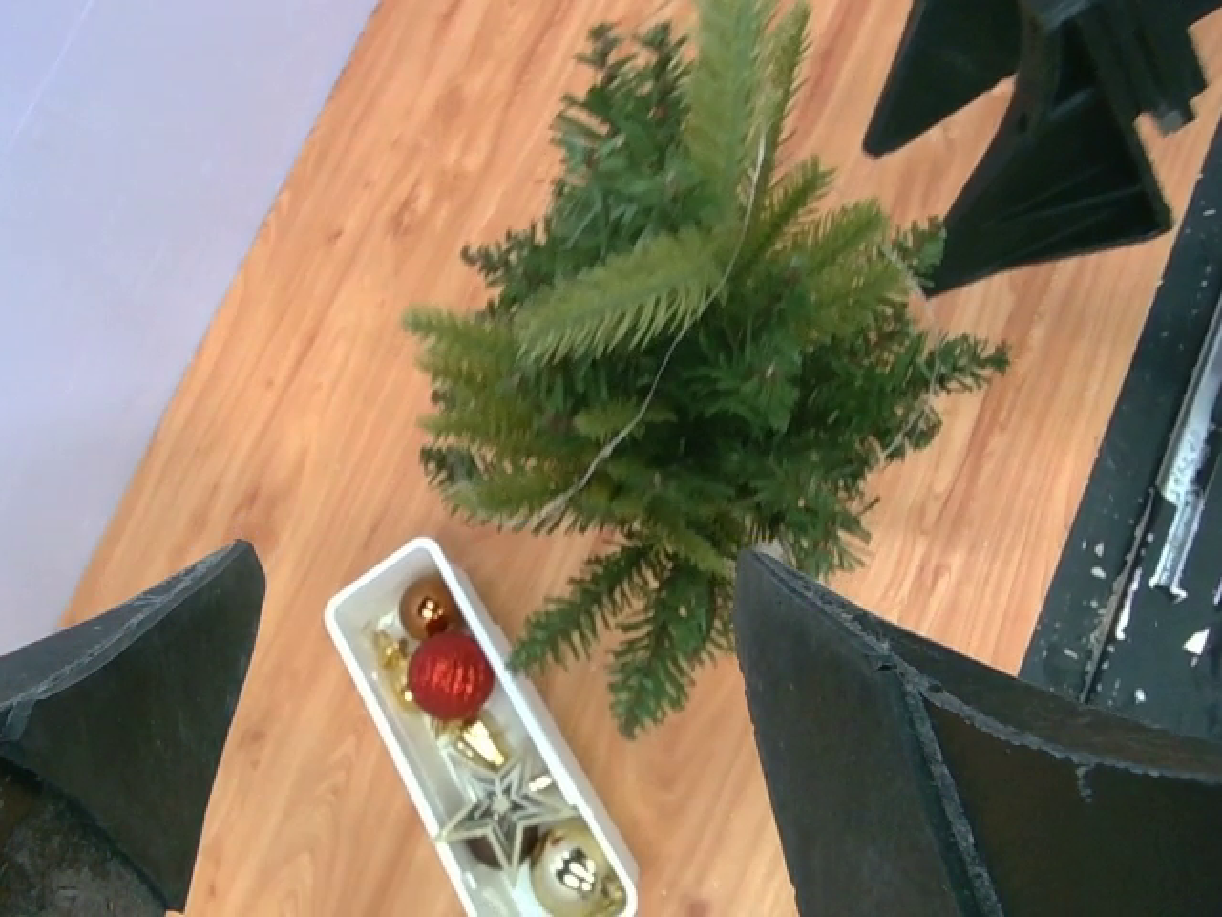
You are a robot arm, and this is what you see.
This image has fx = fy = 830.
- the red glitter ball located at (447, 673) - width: 2in
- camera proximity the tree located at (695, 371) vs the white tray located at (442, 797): the tree
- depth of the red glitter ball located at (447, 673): 21in
